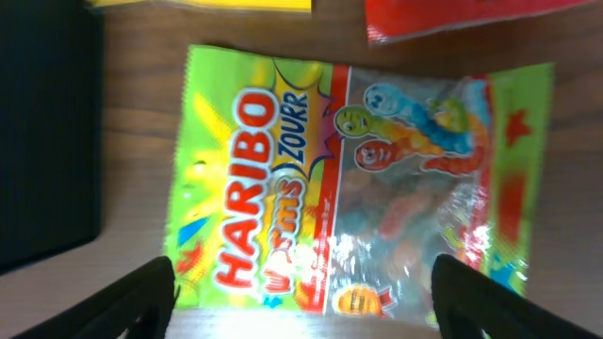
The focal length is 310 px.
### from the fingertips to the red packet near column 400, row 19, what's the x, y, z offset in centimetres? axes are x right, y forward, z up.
(5.4, 6.6, 11.3)

